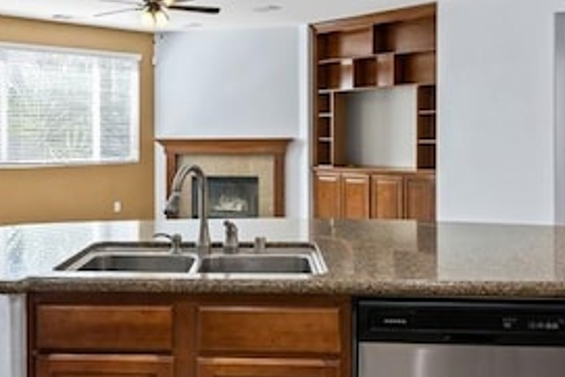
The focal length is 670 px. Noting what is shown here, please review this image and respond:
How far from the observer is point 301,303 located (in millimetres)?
1823

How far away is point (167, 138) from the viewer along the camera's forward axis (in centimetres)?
830

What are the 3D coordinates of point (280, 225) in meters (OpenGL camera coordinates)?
(-0.02, -0.16, -2.91)

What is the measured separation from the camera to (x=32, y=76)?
7316 millimetres

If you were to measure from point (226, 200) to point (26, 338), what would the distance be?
21.5 ft

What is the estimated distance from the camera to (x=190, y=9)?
5.41 metres

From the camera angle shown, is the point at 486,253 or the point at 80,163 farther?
the point at 80,163

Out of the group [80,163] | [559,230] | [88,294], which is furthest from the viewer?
[80,163]

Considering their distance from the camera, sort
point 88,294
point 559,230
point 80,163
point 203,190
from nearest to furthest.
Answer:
point 88,294
point 203,190
point 559,230
point 80,163

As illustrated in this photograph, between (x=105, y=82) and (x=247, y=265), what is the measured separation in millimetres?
6210

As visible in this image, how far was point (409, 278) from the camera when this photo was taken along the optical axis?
185cm

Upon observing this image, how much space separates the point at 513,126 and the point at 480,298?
4.94 metres

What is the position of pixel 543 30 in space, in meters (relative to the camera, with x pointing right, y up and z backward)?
(2.23, 1.39, -6.22)

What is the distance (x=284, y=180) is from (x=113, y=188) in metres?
2.13

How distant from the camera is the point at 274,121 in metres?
8.27

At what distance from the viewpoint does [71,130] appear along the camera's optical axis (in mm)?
7719

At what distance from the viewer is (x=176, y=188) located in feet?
7.54

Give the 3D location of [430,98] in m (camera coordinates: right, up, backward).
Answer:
(1.52, 0.95, -7.35)

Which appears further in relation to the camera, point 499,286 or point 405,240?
point 405,240

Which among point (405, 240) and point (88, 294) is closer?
point (88, 294)

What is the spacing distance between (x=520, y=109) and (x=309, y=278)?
5086 millimetres

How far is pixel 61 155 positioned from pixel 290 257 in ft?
19.5

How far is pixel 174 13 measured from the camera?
23.5ft
